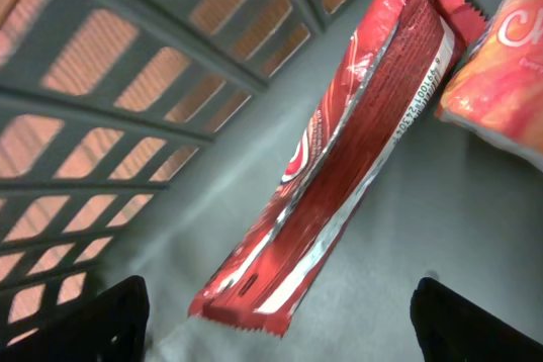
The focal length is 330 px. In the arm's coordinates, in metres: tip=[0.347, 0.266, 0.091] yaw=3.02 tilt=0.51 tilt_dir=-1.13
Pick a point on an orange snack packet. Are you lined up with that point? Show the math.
Orange snack packet: at (521, 95)
Spot straight below the gripper: (304, 258)
Error right in the image ≈ 0.073 m
Error up in the image ≈ 0.062 m
Image right, in the arm's axes = (cos(yaw), sin(yaw)) = (cos(3.02), sin(3.02)) = (-0.993, 0.121)
Image up, in the arm's axes = (-sin(yaw), cos(yaw)) = (-0.121, -0.993)
Move = error right × image right + error up × image up = 0.073 × (-0.993, 0.121) + 0.062 × (-0.121, -0.993) = (-0.080, -0.053) m
New position = tip + move = (0.347, 0.266) + (-0.080, -0.053) = (0.267, 0.213) m
Distance to move = √((-0.080)² + (-0.053)²) = 0.096 m
Lined up (within 0.02 m)? 0.096 ≥ 0.02, so no
